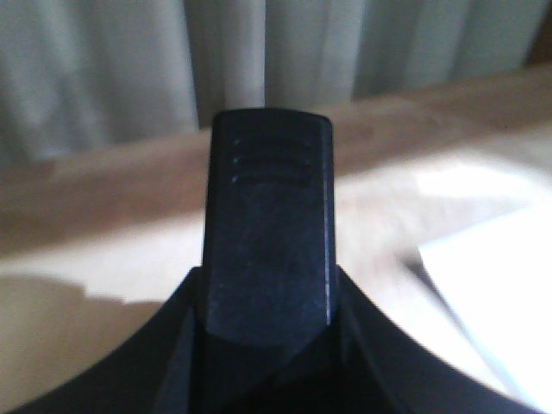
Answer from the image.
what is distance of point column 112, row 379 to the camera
I'd say 2.7 inches.
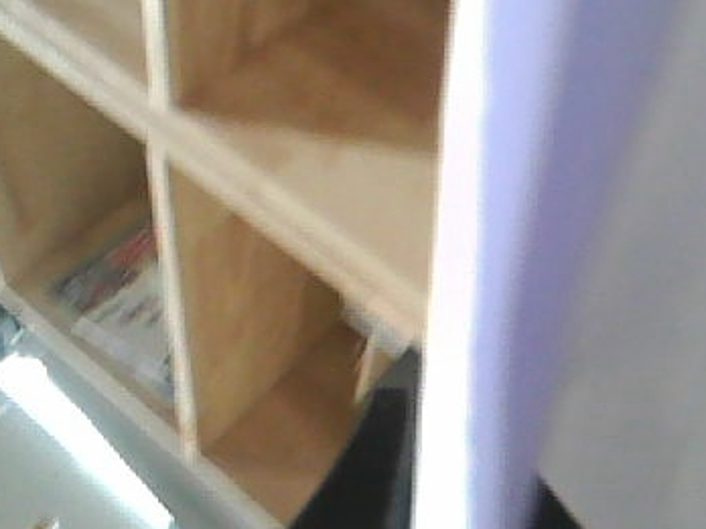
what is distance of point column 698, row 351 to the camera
I'd say 8.3 inches.
